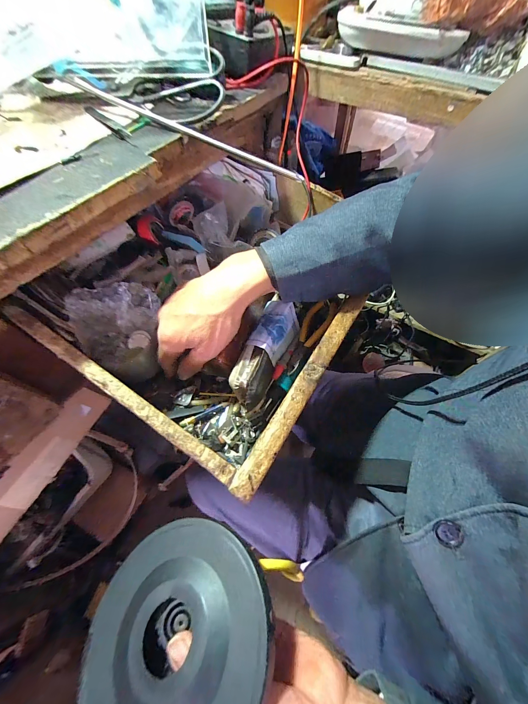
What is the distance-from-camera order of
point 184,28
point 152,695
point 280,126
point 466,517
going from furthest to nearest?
point 280,126, point 184,28, point 466,517, point 152,695

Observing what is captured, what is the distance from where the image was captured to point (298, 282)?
26.6cm

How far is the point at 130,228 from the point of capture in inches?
14.72

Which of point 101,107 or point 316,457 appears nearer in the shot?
point 101,107

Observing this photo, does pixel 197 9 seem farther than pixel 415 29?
No

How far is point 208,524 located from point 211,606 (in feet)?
0.171

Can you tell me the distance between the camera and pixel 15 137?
10.11 inches

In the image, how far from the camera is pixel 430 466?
10.32 inches

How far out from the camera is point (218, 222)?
1.255 feet

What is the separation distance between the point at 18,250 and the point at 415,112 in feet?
1.590

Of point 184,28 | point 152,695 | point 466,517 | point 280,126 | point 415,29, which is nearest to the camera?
point 152,695

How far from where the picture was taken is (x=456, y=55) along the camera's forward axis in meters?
0.339

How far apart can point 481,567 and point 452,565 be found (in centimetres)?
2.0

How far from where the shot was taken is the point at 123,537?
775mm

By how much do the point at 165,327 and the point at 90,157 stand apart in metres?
0.168

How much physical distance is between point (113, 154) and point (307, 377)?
280 millimetres

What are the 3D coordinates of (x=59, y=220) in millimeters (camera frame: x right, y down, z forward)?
(-162, -104, 209)

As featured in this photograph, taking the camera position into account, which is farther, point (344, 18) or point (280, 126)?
point (280, 126)

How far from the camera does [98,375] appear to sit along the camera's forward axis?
9.50 inches

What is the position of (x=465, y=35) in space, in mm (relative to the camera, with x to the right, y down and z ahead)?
(253, -396, 332)

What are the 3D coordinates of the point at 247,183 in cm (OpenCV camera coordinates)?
(-2.6, -25.8, 40.4)

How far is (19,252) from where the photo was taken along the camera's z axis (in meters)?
0.198

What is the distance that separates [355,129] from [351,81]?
73.7 centimetres
